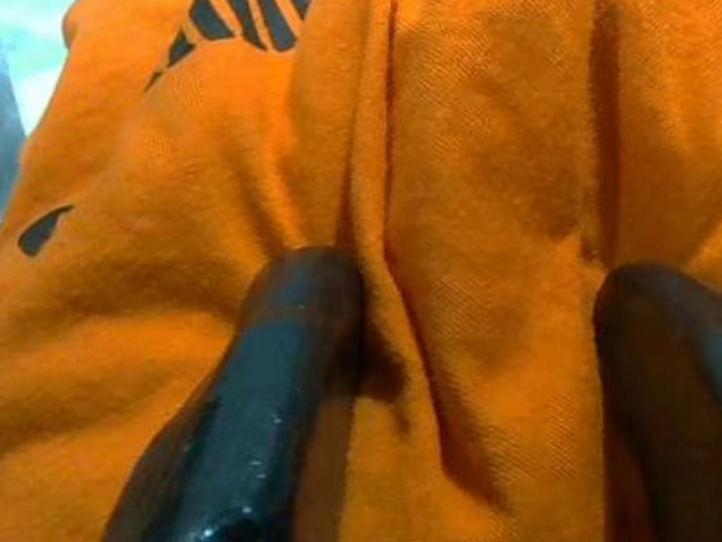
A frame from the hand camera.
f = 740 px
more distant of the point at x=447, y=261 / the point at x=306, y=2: point at x=306, y=2
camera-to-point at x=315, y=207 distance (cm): 10.9
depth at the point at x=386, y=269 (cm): 10.0
